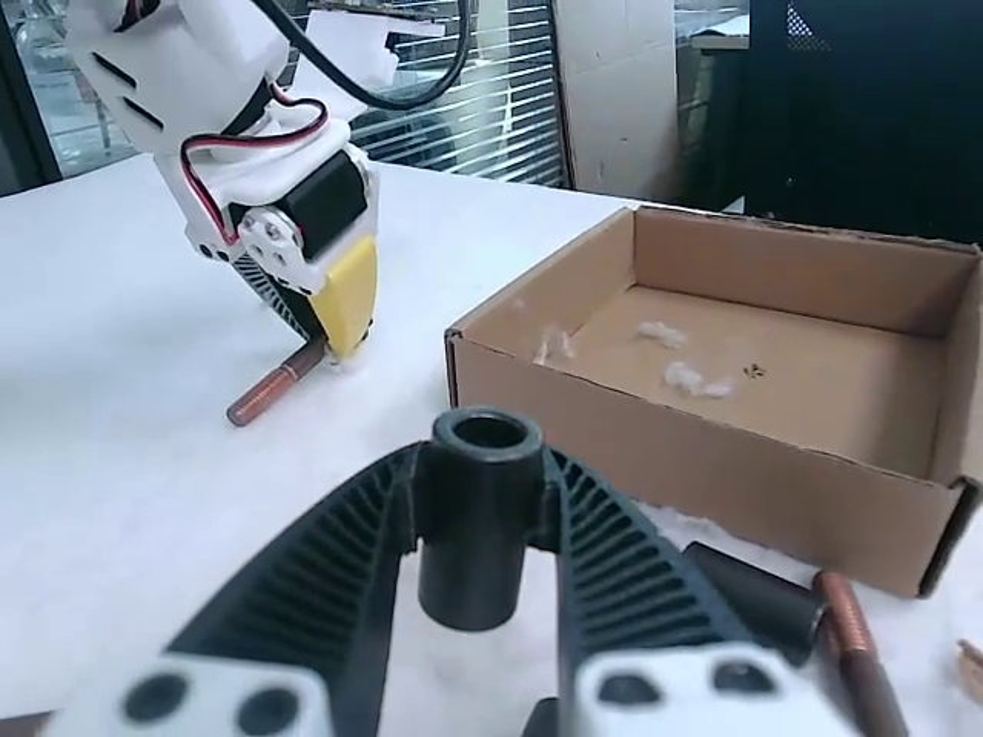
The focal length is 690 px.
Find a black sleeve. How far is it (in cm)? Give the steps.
Location: (479, 515)
Edges: (479, 409), (479, 631)
Span in the image = 631 - 409 = 222 px
Physical span ≈ 4.2 cm
Distance = focal length * physical span / span in the image = 690 * 4.2 / 222 = 13.1 cm
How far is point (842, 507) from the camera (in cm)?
18.5
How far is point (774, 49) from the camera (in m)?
0.620
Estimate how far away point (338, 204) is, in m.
0.290
